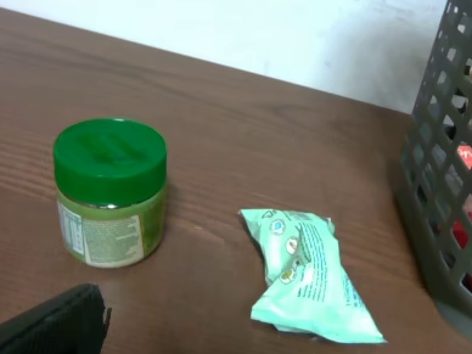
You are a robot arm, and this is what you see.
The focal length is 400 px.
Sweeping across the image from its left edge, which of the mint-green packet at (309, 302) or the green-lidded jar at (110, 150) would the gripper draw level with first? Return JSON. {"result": "the green-lidded jar"}
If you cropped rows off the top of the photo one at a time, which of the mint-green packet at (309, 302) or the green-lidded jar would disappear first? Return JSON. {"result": "the green-lidded jar"}
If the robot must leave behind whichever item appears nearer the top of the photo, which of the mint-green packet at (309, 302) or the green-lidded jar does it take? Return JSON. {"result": "the mint-green packet"}
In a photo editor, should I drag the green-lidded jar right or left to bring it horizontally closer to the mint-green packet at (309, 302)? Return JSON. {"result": "right"}
